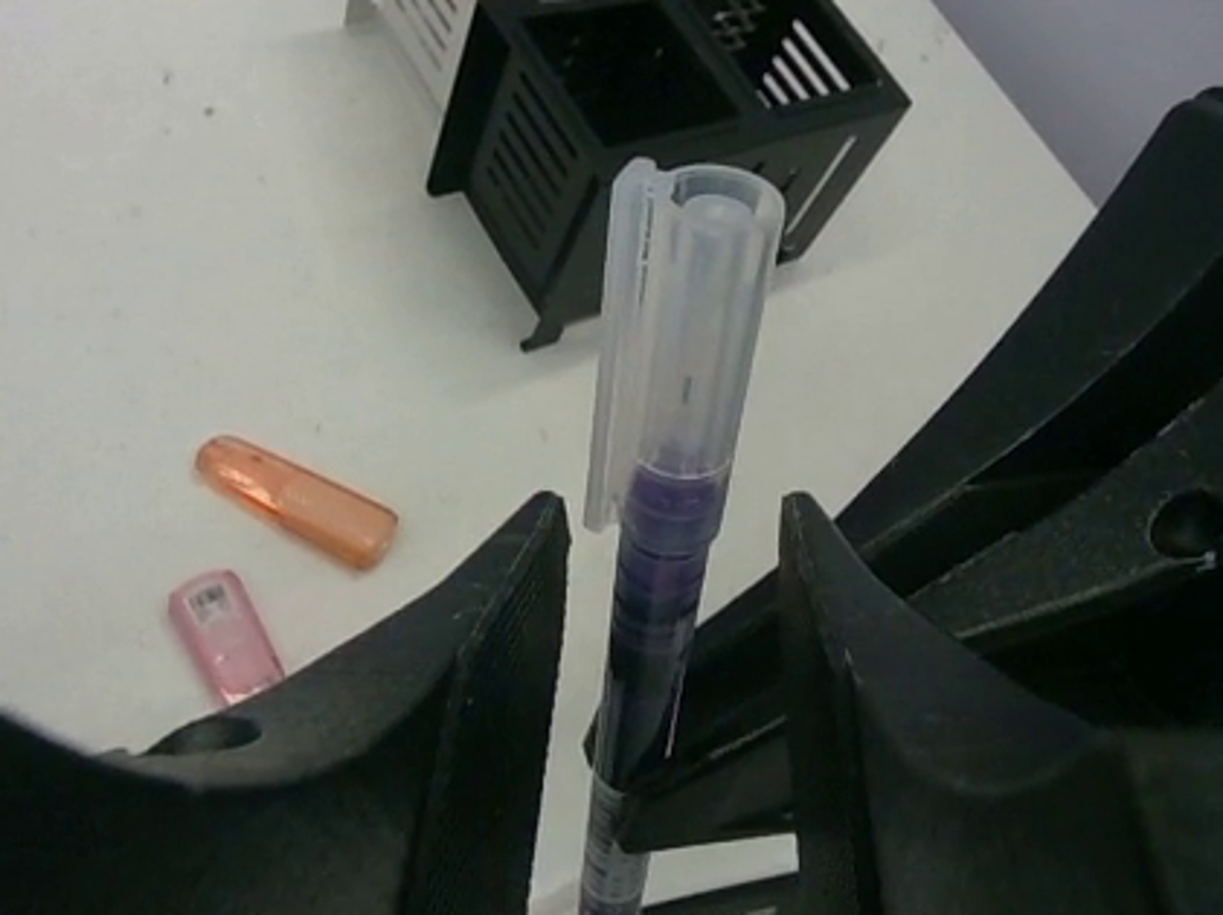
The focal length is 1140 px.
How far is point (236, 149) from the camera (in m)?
0.553
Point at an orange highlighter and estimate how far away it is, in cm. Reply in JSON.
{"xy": [347, 524], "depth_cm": 46.4}
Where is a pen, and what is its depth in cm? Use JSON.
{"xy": [695, 230], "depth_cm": 9.6}
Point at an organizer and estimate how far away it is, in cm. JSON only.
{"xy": [541, 132], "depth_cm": 49.7}
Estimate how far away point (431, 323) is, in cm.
54.5
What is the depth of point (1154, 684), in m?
0.162
